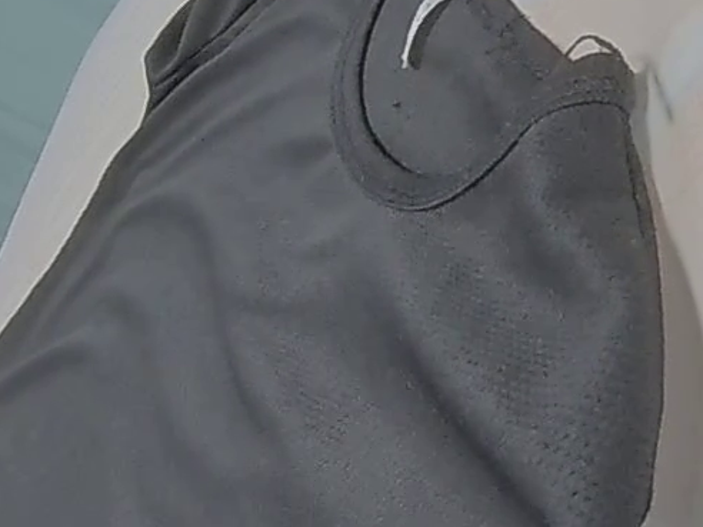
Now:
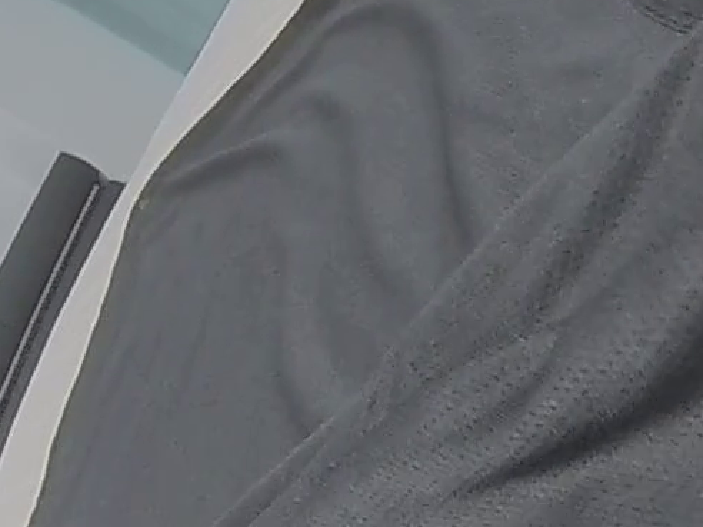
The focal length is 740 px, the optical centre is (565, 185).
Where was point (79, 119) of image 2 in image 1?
out of view
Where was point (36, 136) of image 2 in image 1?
out of view
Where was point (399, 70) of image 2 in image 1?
[181, 263]
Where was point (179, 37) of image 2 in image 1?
out of view
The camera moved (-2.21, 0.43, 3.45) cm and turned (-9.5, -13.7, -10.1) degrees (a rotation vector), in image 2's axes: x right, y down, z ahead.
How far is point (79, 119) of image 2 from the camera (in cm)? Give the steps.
Match in image 1: out of view, so can't triangulate
Depth ≈ 216.5 cm
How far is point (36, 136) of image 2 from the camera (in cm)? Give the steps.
Match in image 1: out of view, so can't triangulate
Depth ≈ 207.4 cm
